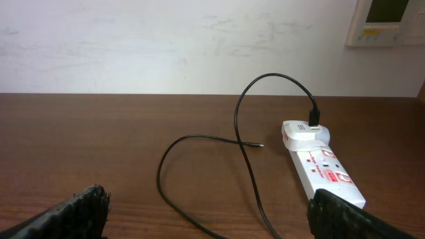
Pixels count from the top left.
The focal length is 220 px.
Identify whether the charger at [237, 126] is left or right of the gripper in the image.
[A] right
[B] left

A

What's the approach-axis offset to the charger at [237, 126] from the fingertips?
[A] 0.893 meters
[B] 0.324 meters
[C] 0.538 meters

B

